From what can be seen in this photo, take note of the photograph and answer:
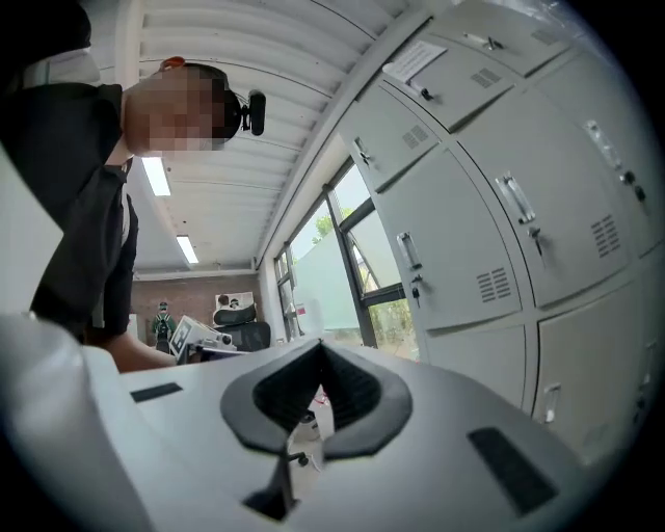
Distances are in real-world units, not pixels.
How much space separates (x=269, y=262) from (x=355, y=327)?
2998 millimetres

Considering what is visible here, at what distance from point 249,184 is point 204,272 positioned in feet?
9.86

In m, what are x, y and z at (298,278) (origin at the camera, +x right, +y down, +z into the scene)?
(-0.560, 0.286, 2.990)

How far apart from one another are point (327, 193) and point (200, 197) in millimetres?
1881

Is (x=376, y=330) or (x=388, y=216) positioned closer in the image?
(x=388, y=216)

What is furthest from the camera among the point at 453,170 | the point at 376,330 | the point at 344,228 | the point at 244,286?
the point at 244,286

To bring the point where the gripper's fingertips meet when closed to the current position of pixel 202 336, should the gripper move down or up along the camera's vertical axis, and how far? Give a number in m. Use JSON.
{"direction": "down", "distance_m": 0.065}

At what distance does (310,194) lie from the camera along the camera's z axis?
7.042 feet

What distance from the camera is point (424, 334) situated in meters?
0.39

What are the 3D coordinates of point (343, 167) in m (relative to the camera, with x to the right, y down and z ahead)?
(0.193, -1.192, 1.763)

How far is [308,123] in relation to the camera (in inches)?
54.77

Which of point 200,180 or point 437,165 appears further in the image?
point 200,180

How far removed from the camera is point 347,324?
188.9 centimetres

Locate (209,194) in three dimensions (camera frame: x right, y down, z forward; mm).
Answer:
(-1717, -1008, 1861)

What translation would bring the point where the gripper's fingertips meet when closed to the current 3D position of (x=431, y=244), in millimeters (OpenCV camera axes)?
(278, -104, 259)

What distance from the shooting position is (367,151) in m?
0.51

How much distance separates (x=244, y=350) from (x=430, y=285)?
1.14m

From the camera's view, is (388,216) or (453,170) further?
(388,216)

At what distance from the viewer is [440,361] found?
346 millimetres

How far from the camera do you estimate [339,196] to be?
193.1cm

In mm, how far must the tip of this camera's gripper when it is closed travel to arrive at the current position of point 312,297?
1425

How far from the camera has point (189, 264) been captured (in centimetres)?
329.3

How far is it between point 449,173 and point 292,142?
6.270 ft

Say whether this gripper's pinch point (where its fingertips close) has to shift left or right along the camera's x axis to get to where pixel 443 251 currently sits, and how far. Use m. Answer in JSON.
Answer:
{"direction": "right", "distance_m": 0.296}

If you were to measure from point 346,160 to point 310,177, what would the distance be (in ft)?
1.61

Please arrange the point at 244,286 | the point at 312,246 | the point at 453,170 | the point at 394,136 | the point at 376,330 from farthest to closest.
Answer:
the point at 244,286
the point at 312,246
the point at 376,330
the point at 394,136
the point at 453,170

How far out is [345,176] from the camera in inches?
70.99
